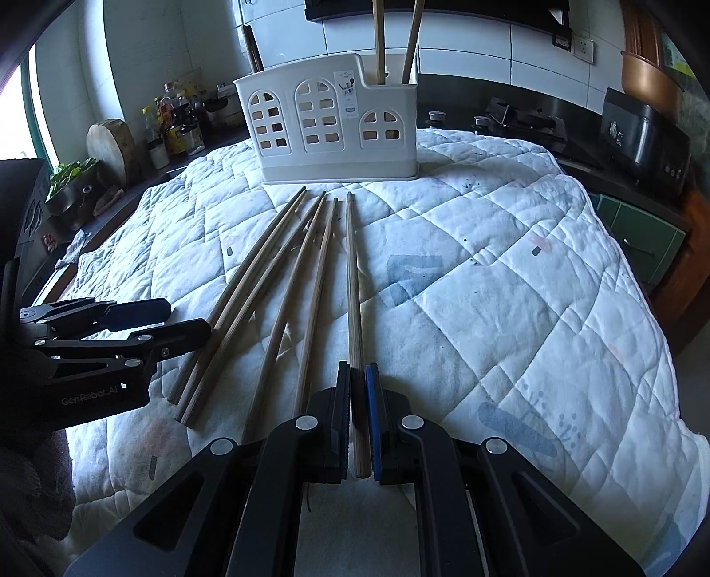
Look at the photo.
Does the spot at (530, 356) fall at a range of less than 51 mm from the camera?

No

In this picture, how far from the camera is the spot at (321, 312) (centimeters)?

16.2 cm

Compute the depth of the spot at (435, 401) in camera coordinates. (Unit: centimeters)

11.9 cm

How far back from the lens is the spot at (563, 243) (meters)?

0.179 m

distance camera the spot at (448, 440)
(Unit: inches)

2.6 in

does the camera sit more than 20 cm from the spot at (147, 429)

No

